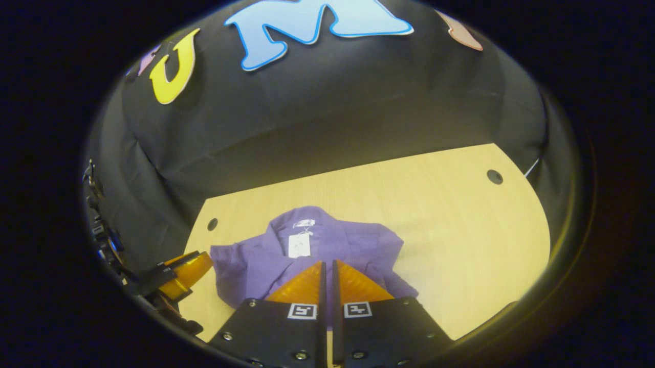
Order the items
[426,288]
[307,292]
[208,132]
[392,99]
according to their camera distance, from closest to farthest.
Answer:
[307,292] → [426,288] → [392,99] → [208,132]

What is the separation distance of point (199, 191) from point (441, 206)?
35.29 inches

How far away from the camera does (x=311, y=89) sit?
274mm

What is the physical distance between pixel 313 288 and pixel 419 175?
1.227 feet

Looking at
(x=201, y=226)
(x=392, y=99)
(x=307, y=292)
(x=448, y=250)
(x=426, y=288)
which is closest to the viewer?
(x=307, y=292)

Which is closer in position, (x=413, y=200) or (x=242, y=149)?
(x=413, y=200)

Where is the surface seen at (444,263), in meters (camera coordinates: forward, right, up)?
(0.200, 0.200, -0.148)

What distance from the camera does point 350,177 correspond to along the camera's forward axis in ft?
1.399

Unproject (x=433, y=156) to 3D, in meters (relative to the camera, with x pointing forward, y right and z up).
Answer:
(0.386, 0.296, 0.101)

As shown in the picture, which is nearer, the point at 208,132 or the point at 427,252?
the point at 427,252

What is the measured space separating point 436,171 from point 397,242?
246mm

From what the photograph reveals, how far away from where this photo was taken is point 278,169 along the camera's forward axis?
1.537 feet

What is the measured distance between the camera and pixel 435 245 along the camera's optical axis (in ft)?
0.764

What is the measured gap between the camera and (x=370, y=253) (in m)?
0.244

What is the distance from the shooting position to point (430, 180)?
339 mm

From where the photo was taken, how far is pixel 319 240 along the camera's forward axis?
1.009 feet

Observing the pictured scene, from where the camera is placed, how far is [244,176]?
0.496 m

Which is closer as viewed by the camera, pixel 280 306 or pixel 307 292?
pixel 280 306

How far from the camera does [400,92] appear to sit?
0.267 m

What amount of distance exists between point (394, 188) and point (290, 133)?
28.5 centimetres

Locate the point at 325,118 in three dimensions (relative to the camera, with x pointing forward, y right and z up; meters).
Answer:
(0.332, -0.007, 0.175)

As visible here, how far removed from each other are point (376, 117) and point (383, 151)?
11.1cm

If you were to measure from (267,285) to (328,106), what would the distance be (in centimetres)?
42.2
